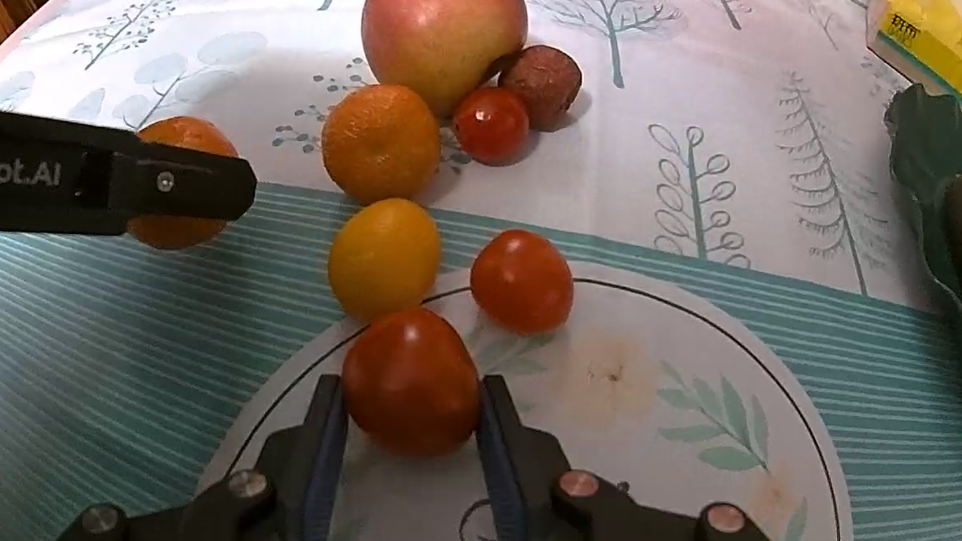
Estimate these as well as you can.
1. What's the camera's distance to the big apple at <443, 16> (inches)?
6.1
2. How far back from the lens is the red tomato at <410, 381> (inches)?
4.1
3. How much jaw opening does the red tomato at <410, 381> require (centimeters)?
3.1
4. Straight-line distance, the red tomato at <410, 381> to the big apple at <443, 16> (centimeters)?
12.1
